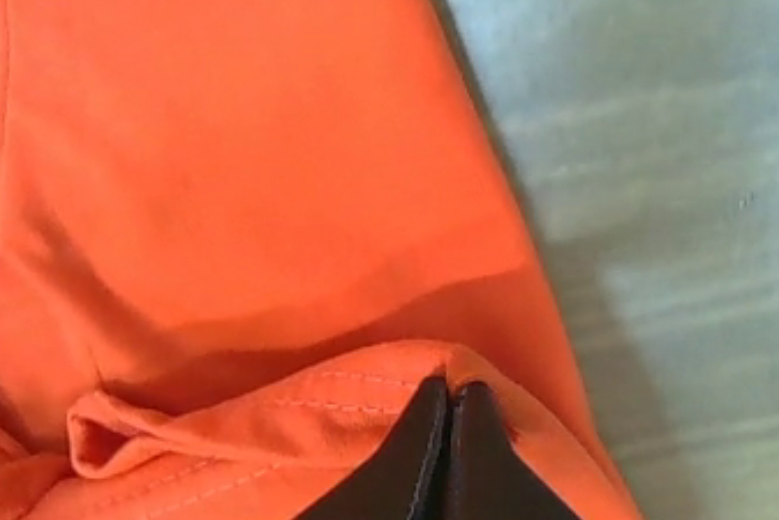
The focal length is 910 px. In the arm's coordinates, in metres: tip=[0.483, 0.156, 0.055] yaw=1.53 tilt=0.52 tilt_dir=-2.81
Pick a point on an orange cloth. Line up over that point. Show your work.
Orange cloth: pixel (130, 206)
Where the gripper would land: (491, 319)
Error right in the image ≈ -0.074 m
Error up in the image ≈ 0.019 m
Image right, in the arm's axes = (cos(yaw), sin(yaw)) = (cos(1.53), sin(1.53)) = (0.041, 0.999)
Image up, in the arm's axes = (-sin(yaw), cos(yaw)) = (-0.999, 0.041)
Move = error right × image right + error up × image up = -0.074 × (0.041, 0.999) + 0.019 × (-0.999, 0.041) = (-0.022, -0.073) m
Goal = tip + move = (0.483, 0.156) + (-0.022, -0.073) = (0.461, 0.083) m
Distance to move = √((-0.022)² + (-0.073)²) = 0.076 m
Lined up before the move (within 0.02 m)? 0.076 ≥ 0.02, so no
